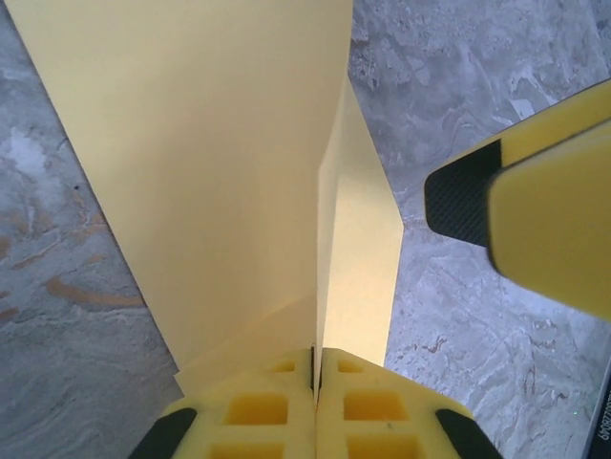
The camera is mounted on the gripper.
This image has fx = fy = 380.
### What's the distance to the point at x=594, y=102 from the camera position?
A) 3.5 inches
B) 12.7 inches
C) 6.7 inches
A

### Depth-wise, the point at x=417, y=100 or the point at x=195, y=197: which comes first?
A) the point at x=417, y=100
B) the point at x=195, y=197
B

### What's the camera's distance to the point at x=95, y=390?
A) 1.9 inches
B) 8.3 inches
C) 3.1 inches
D) 5.1 inches
C

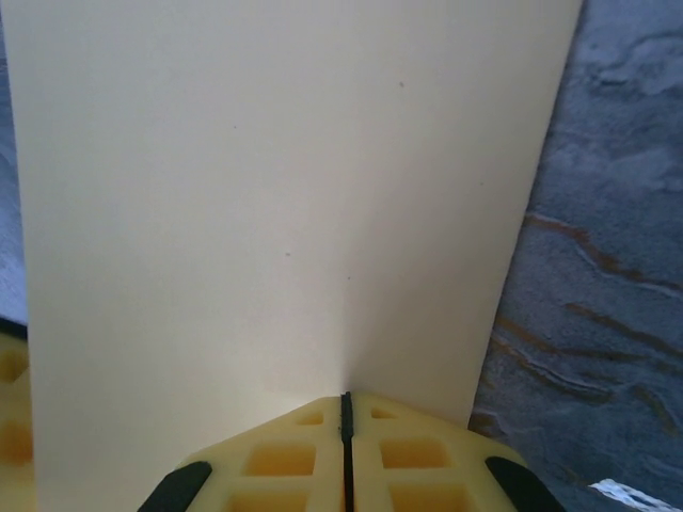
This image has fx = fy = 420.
### What's the distance to the point at x=179, y=242 from the camera position?
A) 2.3 inches
B) 3.7 inches
C) 1.4 inches
B

### What's the camera's distance to the point at x=359, y=274?
A) 1.1 inches
B) 1.8 inches
C) 3.0 inches
C

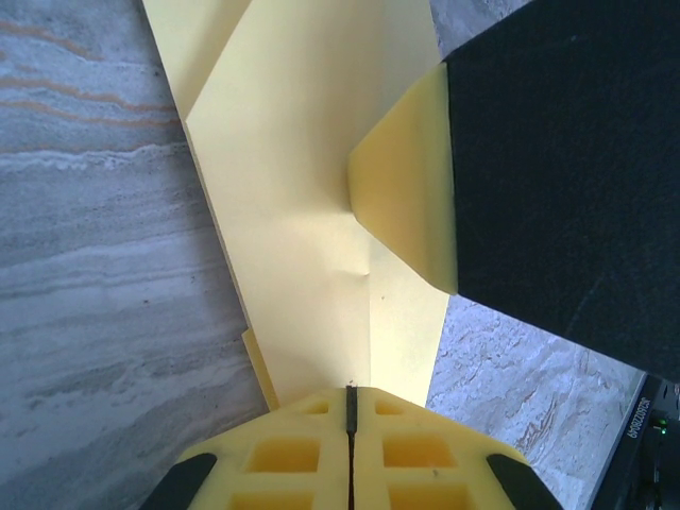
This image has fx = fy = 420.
### What's the distance to the point at x=325, y=329 from the camera position?
A) 6.5 inches
B) 3.8 inches
B

### What's the camera's distance to the point at x=145, y=209?
A) 1.4 inches
B) 6.1 inches
C) 12.6 inches
D) 3.0 inches
D

